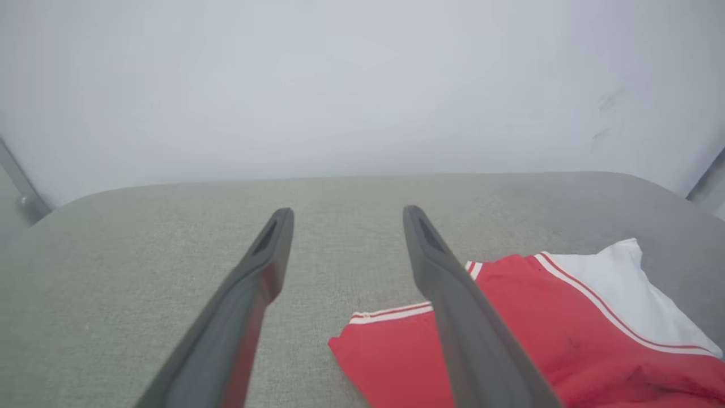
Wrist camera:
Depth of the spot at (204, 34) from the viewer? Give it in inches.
19.2 inches
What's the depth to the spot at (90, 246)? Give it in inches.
12.5 inches
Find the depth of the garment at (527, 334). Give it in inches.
8.9 inches
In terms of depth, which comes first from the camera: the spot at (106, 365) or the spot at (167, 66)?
the spot at (106, 365)
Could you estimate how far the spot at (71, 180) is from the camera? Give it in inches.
23.8 inches
